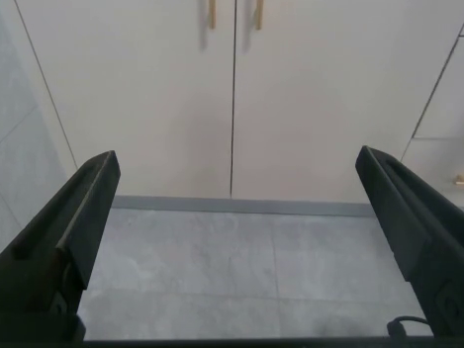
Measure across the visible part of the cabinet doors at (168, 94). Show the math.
Physical size ≈ 38.6 cm
Opposite edges: (52, 94), (233, 94)
Apparent size = 233 - 52 = 181 px
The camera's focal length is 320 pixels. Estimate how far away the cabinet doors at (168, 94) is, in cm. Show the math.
Distance from the camera = focal length · physical size / apparent size = 320 · 38.6 / 181 = 68.2 cm
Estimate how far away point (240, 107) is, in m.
0.68
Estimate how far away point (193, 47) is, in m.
0.60
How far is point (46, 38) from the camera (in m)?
0.59
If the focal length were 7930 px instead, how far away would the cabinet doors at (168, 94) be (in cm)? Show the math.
Distance from the camera = focal length · physical size / apparent size = 7930 · 38.6 / 181 = 1691.1 cm
